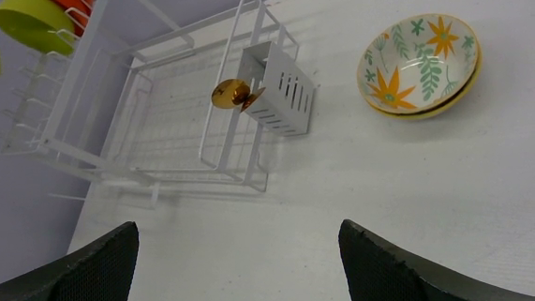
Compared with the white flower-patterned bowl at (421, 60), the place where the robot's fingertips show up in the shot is lower.
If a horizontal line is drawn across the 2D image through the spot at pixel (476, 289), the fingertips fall above it.
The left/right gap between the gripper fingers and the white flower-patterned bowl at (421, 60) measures 21.4 cm right.
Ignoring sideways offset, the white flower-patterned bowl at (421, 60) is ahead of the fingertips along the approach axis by 30.3 cm.
